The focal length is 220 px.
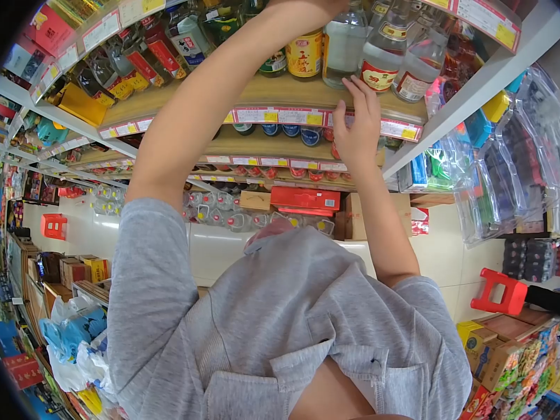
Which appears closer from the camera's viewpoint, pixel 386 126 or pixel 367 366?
pixel 367 366

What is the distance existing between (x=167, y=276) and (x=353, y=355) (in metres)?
0.196

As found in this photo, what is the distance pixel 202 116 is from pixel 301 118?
9.48 inches

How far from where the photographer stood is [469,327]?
124.4 cm

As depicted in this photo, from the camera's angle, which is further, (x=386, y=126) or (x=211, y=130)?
(x=386, y=126)

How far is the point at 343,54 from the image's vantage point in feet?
1.339

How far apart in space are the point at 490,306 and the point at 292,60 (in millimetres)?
2694

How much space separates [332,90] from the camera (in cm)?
36.4

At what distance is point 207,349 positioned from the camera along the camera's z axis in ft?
0.525

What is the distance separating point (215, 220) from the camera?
4.997ft

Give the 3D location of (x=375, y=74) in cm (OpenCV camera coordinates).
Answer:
(16.1, -23.9, 29.7)

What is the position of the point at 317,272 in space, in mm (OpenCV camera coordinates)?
(68, 114, 378)

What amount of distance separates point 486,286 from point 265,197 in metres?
2.330

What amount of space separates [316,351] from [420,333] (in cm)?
14.4

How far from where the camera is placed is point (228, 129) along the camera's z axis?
2.394 ft

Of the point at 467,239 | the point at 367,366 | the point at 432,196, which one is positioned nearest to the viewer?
the point at 367,366

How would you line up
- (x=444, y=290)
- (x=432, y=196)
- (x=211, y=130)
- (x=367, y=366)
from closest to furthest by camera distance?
(x=367, y=366) → (x=211, y=130) → (x=432, y=196) → (x=444, y=290)

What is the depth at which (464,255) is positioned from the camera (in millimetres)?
1412

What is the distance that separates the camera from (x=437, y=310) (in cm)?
23.7

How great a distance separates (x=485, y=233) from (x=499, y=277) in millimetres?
2251

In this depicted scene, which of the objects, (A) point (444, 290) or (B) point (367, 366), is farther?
(A) point (444, 290)

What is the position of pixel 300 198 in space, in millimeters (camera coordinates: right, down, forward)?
(103, -57, 1089)

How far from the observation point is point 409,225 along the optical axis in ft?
2.868
